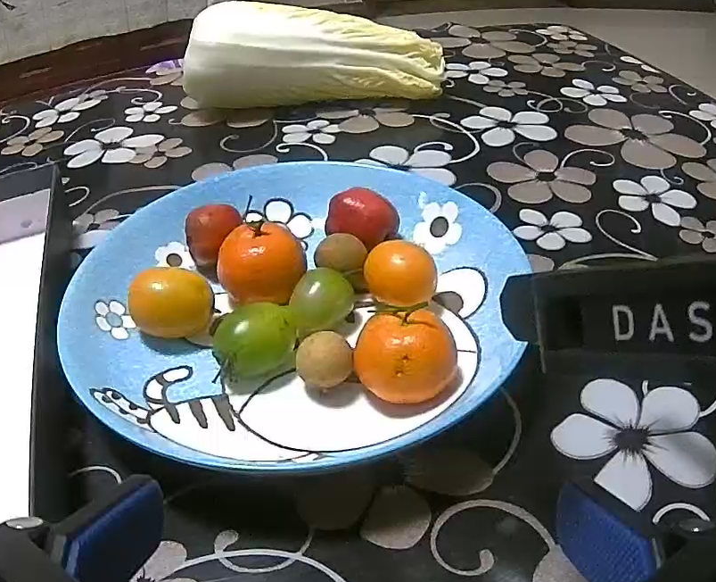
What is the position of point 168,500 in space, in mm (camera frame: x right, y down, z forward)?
(-71, 77, 233)

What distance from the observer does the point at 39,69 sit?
1.630m

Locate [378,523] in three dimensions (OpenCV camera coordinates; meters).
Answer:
(0.007, 0.081, 0.224)

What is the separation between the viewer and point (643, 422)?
255 mm

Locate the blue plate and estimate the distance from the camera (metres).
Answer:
[480, 234], 0.315 metres

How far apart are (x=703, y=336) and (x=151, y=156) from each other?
1.401 feet

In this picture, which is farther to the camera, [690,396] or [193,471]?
[690,396]

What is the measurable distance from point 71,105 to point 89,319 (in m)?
0.360

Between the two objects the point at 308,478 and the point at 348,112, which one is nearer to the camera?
the point at 308,478

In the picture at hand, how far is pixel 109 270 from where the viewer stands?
0.304 meters

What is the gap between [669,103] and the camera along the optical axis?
20.96 inches

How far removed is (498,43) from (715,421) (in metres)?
0.505

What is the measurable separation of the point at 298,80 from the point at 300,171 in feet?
0.523

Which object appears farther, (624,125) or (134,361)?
(624,125)

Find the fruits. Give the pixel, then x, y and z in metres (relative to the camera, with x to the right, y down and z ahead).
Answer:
[302,307], at (-0.023, 0.007, 0.282)

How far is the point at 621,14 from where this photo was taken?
2.560 m

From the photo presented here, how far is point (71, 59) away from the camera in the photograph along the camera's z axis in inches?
64.82

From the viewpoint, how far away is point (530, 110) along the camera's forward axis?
0.508 meters

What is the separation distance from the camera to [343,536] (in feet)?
0.723
